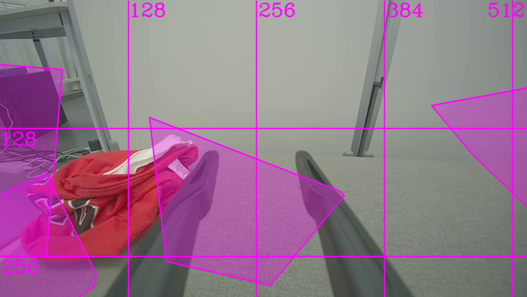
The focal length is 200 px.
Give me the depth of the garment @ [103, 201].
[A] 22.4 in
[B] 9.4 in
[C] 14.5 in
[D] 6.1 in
[B]

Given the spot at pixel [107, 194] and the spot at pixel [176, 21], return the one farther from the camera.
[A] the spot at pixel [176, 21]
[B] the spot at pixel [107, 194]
[A]

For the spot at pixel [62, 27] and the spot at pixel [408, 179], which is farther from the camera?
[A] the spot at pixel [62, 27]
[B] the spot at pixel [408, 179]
[A]

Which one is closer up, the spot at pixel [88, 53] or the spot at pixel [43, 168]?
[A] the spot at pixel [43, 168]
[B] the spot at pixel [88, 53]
[B]

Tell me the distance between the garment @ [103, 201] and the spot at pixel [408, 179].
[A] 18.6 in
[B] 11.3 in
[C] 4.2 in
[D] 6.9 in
[A]

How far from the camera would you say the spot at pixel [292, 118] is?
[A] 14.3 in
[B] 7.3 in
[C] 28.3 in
[C]

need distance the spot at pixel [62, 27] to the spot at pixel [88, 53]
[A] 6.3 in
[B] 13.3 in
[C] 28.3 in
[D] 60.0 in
[B]

